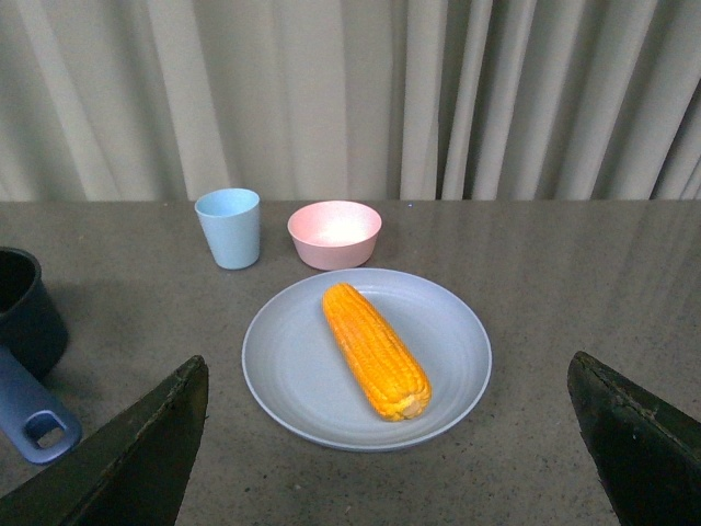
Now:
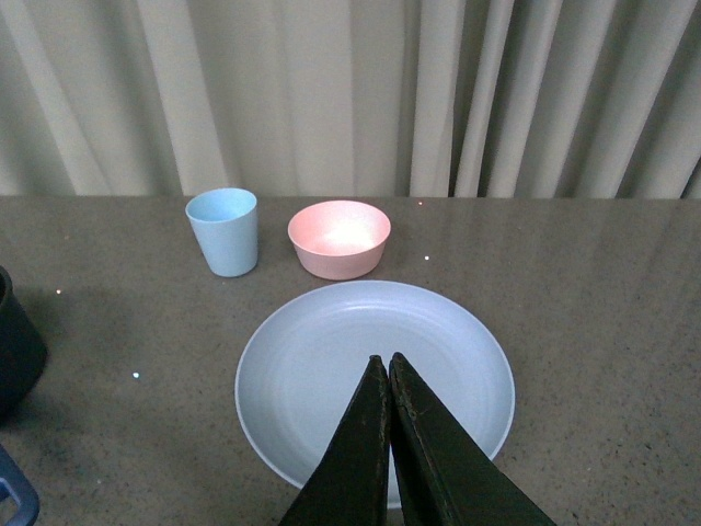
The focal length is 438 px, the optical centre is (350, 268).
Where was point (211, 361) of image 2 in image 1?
[219, 340]
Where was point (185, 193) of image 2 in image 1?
[190, 197]
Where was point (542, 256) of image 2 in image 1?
[521, 250]
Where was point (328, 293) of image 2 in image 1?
[324, 279]
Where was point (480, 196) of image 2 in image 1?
[465, 199]
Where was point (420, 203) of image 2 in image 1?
[409, 205]
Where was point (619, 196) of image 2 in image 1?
[593, 198]
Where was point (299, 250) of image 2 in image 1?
[298, 243]
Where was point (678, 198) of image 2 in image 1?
[647, 199]
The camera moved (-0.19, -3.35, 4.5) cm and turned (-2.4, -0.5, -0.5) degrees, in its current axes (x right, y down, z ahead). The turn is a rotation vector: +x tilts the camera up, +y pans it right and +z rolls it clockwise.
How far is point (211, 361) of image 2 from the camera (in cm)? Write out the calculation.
Match in image 1: (219, 340)
Lens distortion: small
With the camera's turn undone = (219, 340) rotated by (2.4, 0.5, 0.5) degrees = (223, 320)
Disparity in y = 320 - 361 = -41 px
Pixels from centre = 320 - 268 = 52 px
Depth = (focal length * move down - pixels from centre * move ahead) / disparity = (438 * (-3.35) - 52 * 4.5) / (-41) = (-1467.3 - 234) / (-41) = -1701.3 / (-41) = 41.5 cm
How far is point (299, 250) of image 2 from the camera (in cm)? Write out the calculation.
Match in image 1: (298, 243)
Lens distortion: small
With the camera's turn undone = (298, 243) rotated by (2.4, 0.5, 0.5) degrees = (302, 224)
Disparity in y = 224 - 250 = -26 px
Pixels from centre = 224 - 268 = -44 px
Depth = (focal length * move down - pixels from centre * move ahead) / disparity = (438 * (-3.35) - (-44) * 4.5) / (-26) = (-1467.3 - (-198)) / (-26) = -1269.3 / (-26) = 48.8 cm
